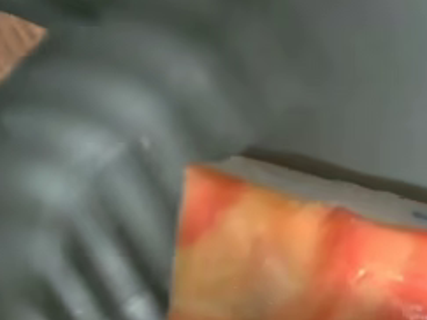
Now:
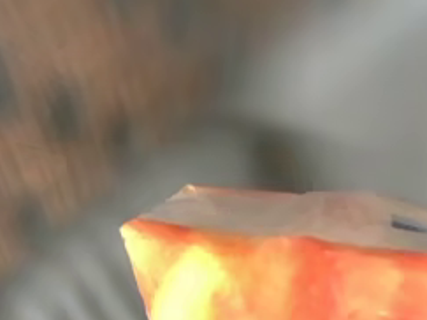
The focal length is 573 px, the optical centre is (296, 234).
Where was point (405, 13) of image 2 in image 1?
out of view
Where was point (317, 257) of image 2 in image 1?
moved
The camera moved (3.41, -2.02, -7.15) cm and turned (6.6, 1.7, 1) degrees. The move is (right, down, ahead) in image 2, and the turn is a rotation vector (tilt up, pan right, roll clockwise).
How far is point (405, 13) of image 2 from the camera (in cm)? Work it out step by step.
Same point in image 1: out of view, so can't triangulate
Estimated depth ≈ 16.5 cm
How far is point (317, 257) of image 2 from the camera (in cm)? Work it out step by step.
Same point in image 1: it moved, so can't triangulate
Estimated depth ≈ 6.2 cm
